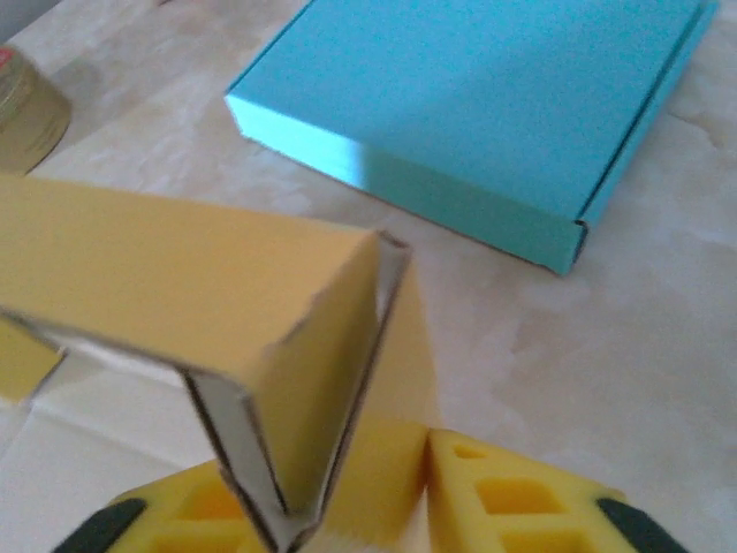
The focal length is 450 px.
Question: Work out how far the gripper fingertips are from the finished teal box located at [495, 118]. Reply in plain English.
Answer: The distance from the fingertips to the finished teal box is 15.2 centimetres.

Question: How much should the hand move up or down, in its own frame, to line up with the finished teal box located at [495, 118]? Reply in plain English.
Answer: In the tool frame, the vertical correction needed to align with the finished teal box located at [495, 118] is 5.2 centimetres up.

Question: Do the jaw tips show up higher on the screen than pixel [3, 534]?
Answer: Yes.

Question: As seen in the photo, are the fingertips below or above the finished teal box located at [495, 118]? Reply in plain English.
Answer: The fingertips appear below the finished teal box located at [495, 118] in the photo.

